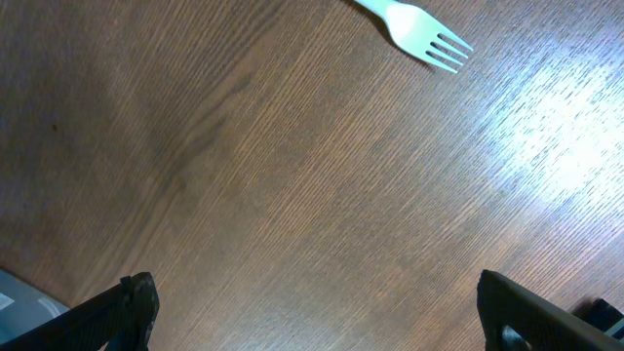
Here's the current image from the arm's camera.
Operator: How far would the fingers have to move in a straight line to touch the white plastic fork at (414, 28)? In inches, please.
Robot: 7.1
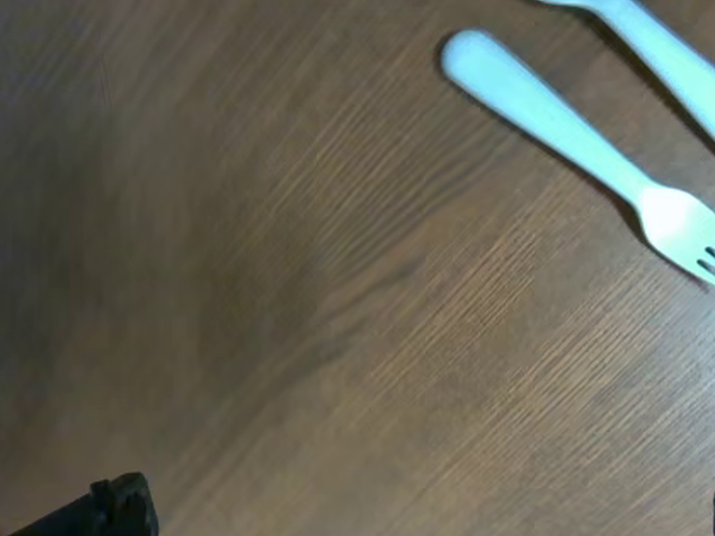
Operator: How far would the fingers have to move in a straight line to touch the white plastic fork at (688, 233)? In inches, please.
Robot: 7.3
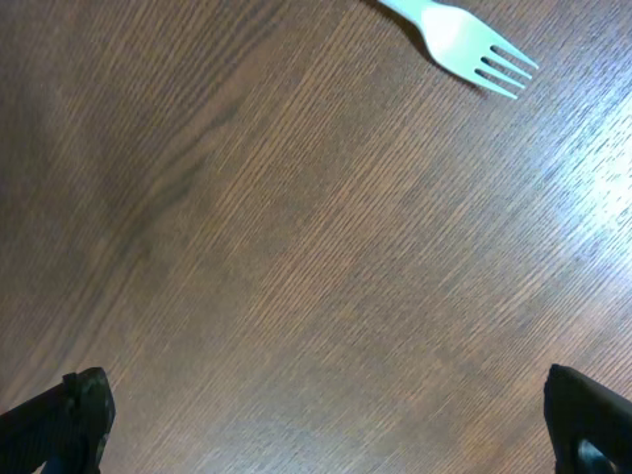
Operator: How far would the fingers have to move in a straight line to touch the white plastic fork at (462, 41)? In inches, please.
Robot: 7.1
